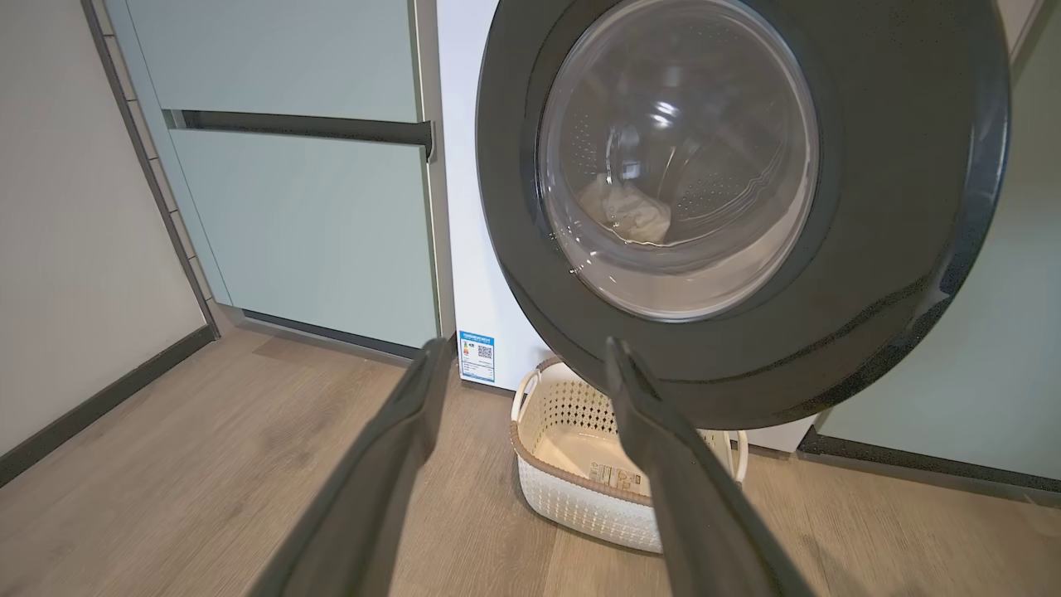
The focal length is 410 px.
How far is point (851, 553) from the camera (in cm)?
54.8
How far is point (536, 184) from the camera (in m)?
0.53
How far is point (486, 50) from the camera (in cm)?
44.1
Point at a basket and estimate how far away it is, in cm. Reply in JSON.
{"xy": [583, 483], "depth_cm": 46.5}
